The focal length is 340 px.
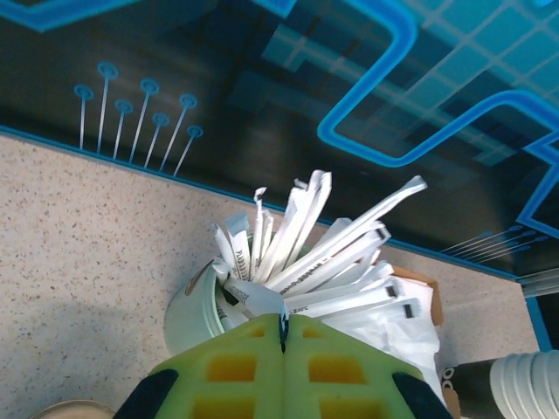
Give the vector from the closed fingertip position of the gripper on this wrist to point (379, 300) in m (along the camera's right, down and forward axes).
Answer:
(0.069, 0.031, 0.147)

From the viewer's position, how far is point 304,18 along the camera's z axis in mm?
256

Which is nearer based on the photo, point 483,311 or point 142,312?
point 142,312

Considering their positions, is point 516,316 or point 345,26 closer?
point 345,26

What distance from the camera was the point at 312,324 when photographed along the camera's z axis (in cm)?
8.2

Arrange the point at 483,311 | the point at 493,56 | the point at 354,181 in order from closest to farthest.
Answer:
the point at 493,56, the point at 354,181, the point at 483,311

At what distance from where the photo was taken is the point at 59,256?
0.335m

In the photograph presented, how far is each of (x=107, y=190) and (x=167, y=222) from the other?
74mm

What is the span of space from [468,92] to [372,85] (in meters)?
0.091

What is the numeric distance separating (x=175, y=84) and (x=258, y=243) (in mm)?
173

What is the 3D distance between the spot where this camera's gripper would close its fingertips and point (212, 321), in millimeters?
157

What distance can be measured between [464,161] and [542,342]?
0.536 meters

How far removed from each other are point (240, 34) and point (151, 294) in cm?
27.0

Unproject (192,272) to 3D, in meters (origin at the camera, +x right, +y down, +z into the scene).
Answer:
(-0.100, 0.074, 0.392)

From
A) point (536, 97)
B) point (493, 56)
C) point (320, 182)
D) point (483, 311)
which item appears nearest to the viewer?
point (320, 182)

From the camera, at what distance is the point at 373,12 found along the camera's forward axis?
9.85 inches

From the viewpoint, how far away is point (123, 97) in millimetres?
331

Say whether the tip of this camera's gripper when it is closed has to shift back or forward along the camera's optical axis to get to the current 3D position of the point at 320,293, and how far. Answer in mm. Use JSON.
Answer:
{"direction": "forward", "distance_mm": 179}

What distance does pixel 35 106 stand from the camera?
34.4cm

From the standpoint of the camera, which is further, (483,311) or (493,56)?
(483,311)

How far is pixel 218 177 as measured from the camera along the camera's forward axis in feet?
1.473

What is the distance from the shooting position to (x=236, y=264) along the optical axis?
9.54 inches

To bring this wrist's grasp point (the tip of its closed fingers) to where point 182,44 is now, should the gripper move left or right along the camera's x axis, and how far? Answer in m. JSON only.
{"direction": "left", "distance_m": 0.081}

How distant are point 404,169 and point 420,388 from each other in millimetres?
395

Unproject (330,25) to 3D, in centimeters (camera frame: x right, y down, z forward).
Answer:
(3.9, -14.1, 26.0)

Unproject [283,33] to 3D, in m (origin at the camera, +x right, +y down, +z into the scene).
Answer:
(0.003, -0.139, 0.267)

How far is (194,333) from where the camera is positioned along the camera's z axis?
0.269 m
